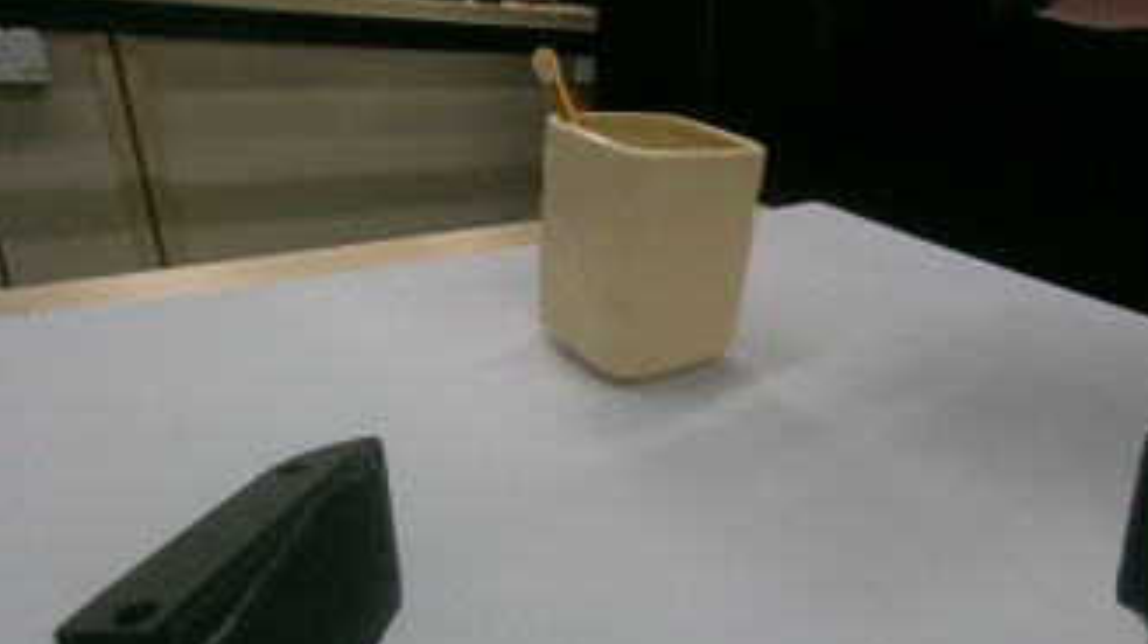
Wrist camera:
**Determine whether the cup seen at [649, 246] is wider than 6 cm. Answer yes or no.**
Yes.

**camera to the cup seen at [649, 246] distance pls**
12.8 in.

